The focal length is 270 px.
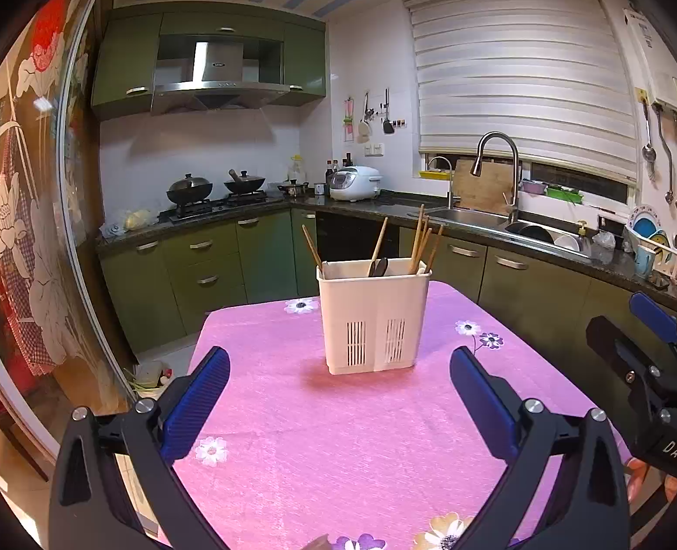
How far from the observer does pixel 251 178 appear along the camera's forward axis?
1.73 m

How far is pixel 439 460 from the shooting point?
233 mm

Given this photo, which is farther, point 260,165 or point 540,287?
point 260,165

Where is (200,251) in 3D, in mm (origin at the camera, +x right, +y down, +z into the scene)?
(-813, -136, 1431)

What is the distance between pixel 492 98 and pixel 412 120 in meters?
0.56

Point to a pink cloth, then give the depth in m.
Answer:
[342,447], 0.264 m

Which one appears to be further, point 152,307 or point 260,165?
point 260,165

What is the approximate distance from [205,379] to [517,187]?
4.518ft

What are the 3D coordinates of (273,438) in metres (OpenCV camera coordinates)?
(-0.079, 0.197, 0.274)

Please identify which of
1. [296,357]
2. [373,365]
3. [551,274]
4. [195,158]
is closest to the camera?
[373,365]

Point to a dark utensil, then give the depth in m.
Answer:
[379, 267], 0.343 m

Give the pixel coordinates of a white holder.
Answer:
(373, 316)

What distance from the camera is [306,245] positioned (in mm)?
1751

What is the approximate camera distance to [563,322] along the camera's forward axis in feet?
2.16

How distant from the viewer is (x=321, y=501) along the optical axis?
197 mm

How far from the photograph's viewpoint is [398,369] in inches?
15.26

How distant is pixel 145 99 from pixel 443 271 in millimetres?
1971

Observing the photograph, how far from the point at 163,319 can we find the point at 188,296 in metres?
0.22

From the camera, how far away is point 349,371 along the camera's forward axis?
0.38 meters

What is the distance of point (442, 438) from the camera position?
0.857 ft
